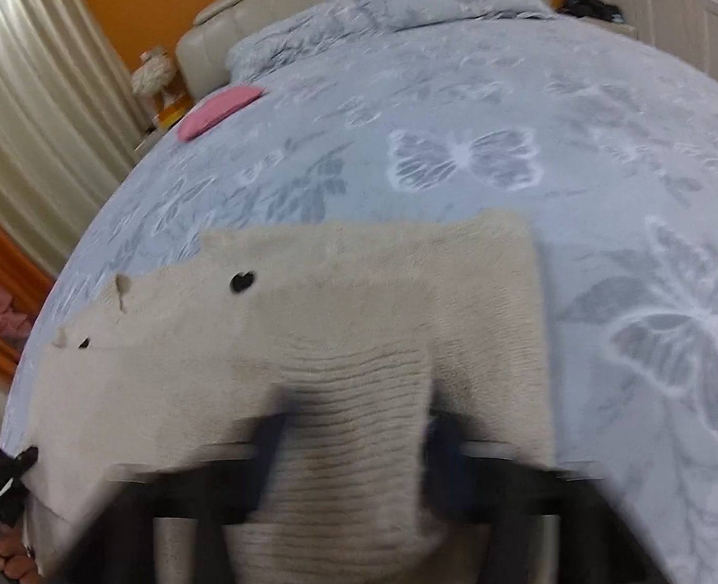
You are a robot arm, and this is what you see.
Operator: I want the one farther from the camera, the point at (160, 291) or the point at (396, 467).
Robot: The point at (160, 291)
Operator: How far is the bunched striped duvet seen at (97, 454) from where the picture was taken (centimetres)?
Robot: No bunched striped duvet in this image
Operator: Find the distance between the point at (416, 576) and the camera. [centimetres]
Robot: About 7.1 centimeters
